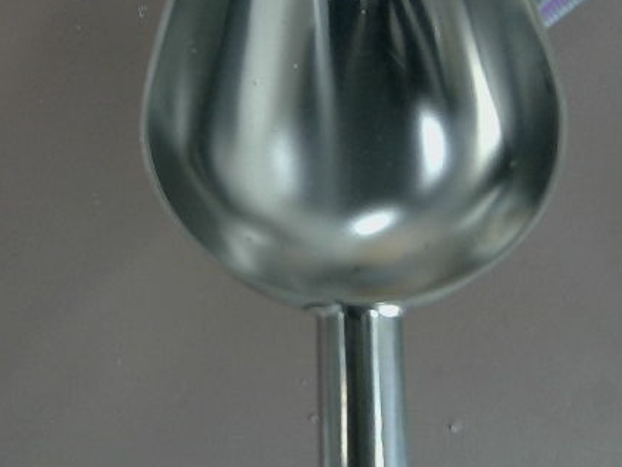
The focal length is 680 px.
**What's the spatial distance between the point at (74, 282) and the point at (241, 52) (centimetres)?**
25.3 cm.

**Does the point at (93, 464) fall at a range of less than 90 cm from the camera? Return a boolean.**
True

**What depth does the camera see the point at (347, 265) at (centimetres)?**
13.3 cm.

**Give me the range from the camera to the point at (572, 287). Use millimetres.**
368 mm.

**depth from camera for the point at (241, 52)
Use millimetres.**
149 mm.

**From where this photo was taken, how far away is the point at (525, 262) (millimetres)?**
364 mm.

